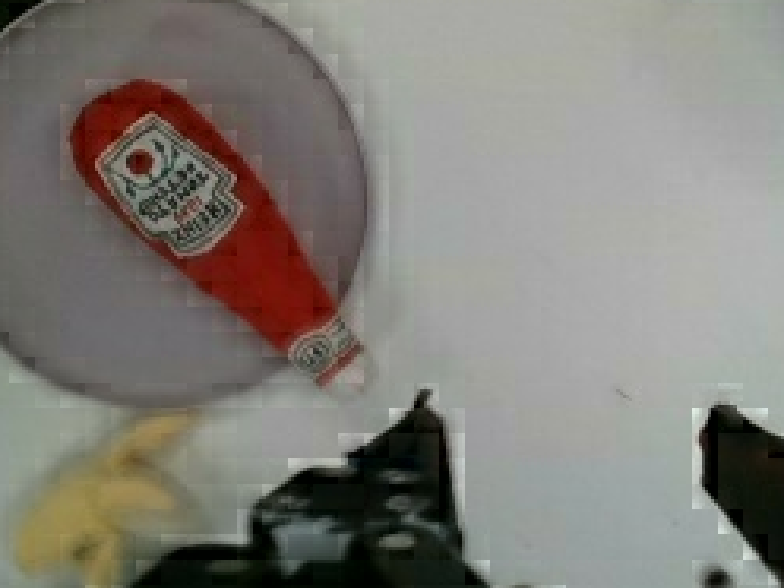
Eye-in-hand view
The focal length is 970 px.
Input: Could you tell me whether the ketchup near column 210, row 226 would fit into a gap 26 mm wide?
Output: Nope
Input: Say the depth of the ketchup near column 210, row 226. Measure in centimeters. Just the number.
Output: 49.5
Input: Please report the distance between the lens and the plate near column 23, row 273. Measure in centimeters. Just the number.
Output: 54.1
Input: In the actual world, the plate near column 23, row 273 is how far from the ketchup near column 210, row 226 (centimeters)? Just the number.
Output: 12.3
